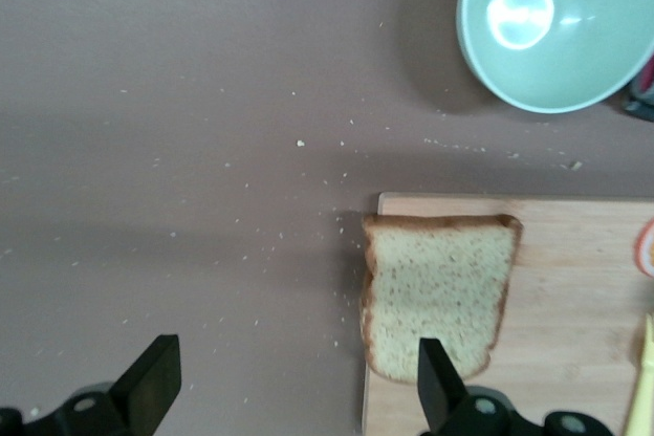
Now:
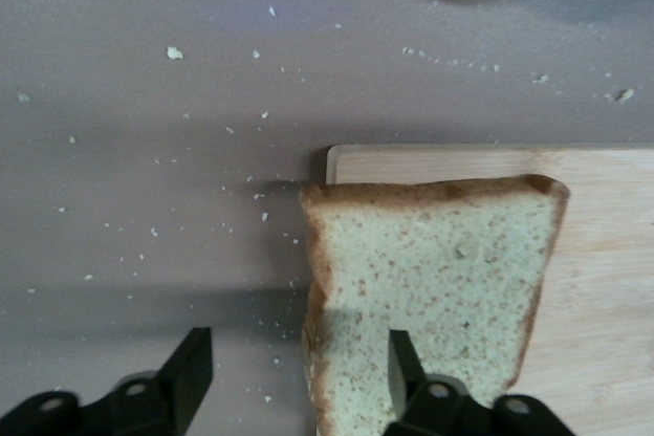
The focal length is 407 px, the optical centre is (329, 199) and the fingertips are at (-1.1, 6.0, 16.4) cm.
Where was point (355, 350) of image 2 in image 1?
[389, 311]
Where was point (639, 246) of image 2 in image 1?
[590, 265]
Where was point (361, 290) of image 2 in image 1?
[393, 275]
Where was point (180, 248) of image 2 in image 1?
[294, 245]
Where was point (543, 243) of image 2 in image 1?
[507, 257]
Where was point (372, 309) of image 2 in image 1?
[399, 287]
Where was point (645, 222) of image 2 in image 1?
[592, 249]
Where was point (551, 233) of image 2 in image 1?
[513, 251]
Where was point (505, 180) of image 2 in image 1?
[484, 217]
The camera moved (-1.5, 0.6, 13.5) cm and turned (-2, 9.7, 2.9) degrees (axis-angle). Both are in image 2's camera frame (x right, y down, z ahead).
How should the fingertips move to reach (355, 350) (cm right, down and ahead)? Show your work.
In image 1: (389, 311)
Lens distortion: small
Without the rotation = (389, 311) rotated by (2, -9.7, -2.9) degrees = (325, 293)
Parallax in y = 293 - 350 = -57 px
Pixels from centre = 293 - 199 = 94 px
Depth = (focal length * move down - pixels from centre * move ahead) / parallax = (407 * 0.6 - 94 * 13.5) / (-57) = (244.2 - 1269) / (-57) = -1024.8 / (-57) = 18.0 cm
Right of the camera = (x - centre x) * depth / focal length = (355 - 329) * 18.0 / 407 = 1.1 cm
Down from the camera = (y - centre y) * depth / focal length = (350 - 199) * 18.0 / 407 = 6.7 cm
Offset = (right, down, depth) - fingertips = (1.1, 6.7, 18.0) - (-1.1, 6.0, 16.4) = (2.2, 0.7, 1.6) cm
Between the fingers? no
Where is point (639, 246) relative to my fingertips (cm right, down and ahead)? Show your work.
In image 1: (590, 265)
Lens distortion: small
Without the rotation = (590, 265) rotated by (2, -9.7, -2.9) degrees = (503, 235)
Parallax in x = 503 - 639 = -136 px
Pixels from centre = 503 - 329 = 174 px
Depth = (focal length * move right - pixels from centre * move ahead) / parallax = (407 * (-1.5) - 174 * 13.5) / (-136) = (-610.5 - 2349) / (-136) = -2959.5 / (-136) = 21.8 cm
Right of the camera ≈ 16.9 cm
Down from the camera ≈ 2.6 cm
Offset = (right, down, depth) - fingertips = (16.9, 2.6, 21.8) - (-1.1, 6.0, 16.4) = (18.0, -3.4, 5.4) cm
Between the fingers? no
